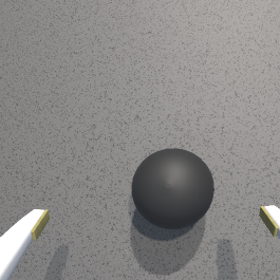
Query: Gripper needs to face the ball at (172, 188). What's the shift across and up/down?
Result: 0.011 m to the right / 0.003 m up.
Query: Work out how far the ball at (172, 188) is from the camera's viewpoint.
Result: 0.150 m.
